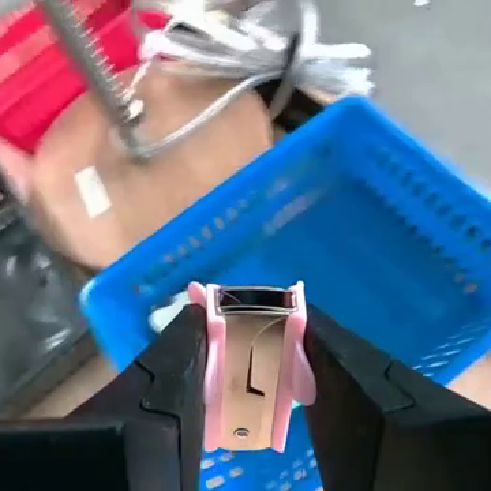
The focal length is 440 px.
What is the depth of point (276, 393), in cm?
9.9
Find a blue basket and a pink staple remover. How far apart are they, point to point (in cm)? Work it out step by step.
Blue basket: pixel (348, 216), depth: about 22.5 cm
Pink staple remover: pixel (257, 368), depth: about 9.7 cm
Difference in the image plane: about 7.3 cm
Depth difference = 22.5 - 9.7 = 12.8 cm
Total distance = sqrt(difference in the image plane^2 + depth difference^2) = sqrt(7.3^2 + 12.8^2) = 14.7 cm
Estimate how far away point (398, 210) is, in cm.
20.5
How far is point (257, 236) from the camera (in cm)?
22.2
